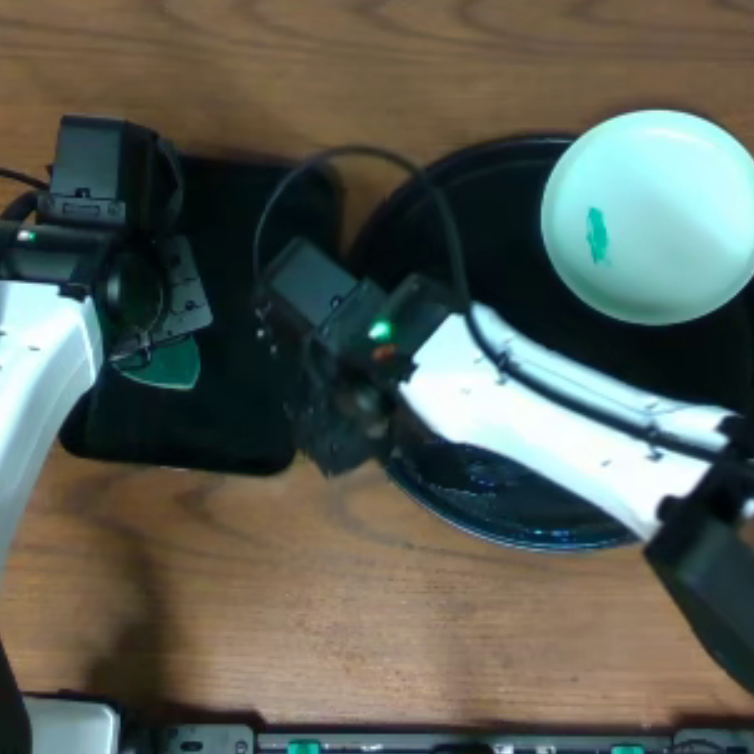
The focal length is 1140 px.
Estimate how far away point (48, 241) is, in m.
0.586
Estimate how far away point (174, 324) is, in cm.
76.1
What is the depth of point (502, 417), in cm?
56.0
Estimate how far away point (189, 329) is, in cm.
76.1
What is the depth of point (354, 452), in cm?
78.8
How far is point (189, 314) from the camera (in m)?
0.761
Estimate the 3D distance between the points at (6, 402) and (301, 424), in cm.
30.5
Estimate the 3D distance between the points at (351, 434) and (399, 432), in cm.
3.7
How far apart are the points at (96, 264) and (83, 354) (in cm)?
4.6
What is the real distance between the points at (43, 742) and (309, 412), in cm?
28.5
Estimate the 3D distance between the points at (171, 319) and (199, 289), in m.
0.027
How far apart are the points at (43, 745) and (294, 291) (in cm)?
28.2
